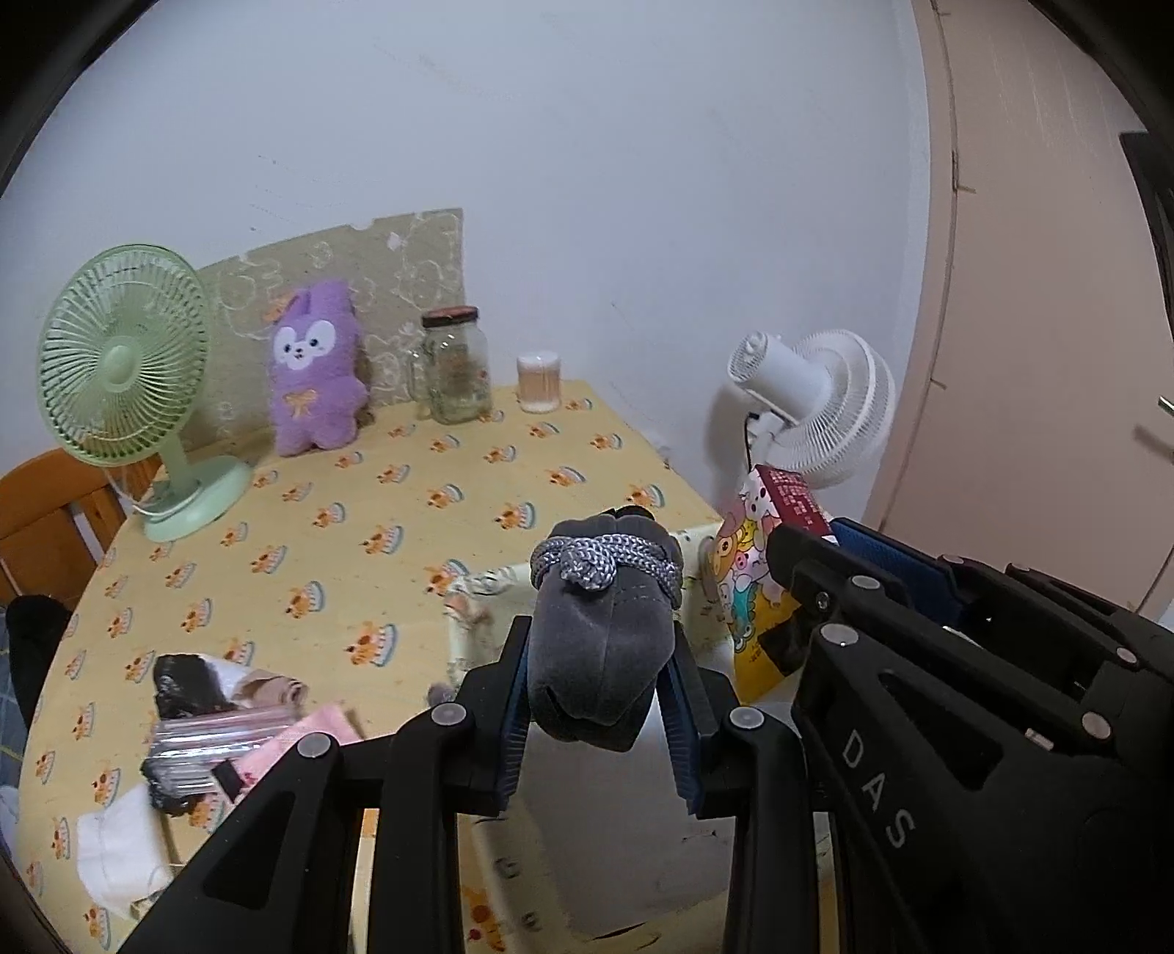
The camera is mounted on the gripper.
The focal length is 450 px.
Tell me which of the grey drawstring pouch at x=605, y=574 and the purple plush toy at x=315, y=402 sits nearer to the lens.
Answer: the grey drawstring pouch
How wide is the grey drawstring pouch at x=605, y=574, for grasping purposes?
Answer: Just about 3.1 centimeters.
